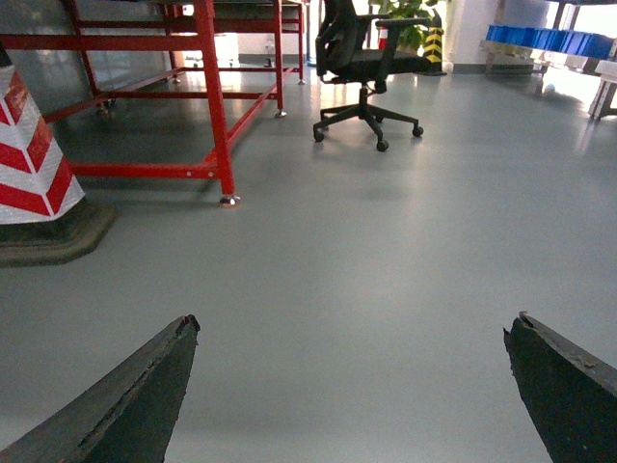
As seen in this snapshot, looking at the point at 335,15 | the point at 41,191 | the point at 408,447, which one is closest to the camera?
the point at 408,447

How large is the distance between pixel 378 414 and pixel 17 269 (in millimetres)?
1089

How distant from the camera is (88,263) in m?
1.147

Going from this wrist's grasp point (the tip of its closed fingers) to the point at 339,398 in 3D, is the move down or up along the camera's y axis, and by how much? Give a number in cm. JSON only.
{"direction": "down", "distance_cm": 28.9}

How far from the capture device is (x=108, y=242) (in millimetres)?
1250

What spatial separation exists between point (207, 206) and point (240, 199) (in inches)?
5.19

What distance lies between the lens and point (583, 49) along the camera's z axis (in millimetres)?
2563

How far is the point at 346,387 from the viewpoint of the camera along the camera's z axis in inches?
30.83

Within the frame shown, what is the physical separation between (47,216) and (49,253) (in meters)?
0.110

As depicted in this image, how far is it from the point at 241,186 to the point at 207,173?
0.774 feet

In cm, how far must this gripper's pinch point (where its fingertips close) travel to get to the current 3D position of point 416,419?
71.8

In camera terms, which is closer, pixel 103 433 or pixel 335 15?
pixel 103 433

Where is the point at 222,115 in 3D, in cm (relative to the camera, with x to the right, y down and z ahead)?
(-30.8, -42.2, 129.9)

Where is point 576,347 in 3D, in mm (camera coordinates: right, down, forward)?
(55, 22, 80)

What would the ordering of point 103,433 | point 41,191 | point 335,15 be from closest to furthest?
point 103,433 → point 41,191 → point 335,15

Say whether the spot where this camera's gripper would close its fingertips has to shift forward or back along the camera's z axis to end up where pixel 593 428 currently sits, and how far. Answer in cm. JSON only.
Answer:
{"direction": "back", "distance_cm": 3.0}

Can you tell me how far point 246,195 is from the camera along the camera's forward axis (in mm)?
1551

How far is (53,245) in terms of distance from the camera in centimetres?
117.7

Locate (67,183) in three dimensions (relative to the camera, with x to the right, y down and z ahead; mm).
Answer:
(-789, -183, 1237)

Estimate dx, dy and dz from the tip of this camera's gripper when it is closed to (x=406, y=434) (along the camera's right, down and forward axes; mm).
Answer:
(158, 329, 596)

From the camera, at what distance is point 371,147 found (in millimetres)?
2082

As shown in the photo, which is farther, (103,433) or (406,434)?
(406,434)

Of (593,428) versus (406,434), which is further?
(406,434)

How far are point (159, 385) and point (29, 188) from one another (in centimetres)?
131.3

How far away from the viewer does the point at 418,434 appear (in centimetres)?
69.6

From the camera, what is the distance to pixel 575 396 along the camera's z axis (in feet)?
0.247

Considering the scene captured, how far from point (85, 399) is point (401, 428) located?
737 millimetres
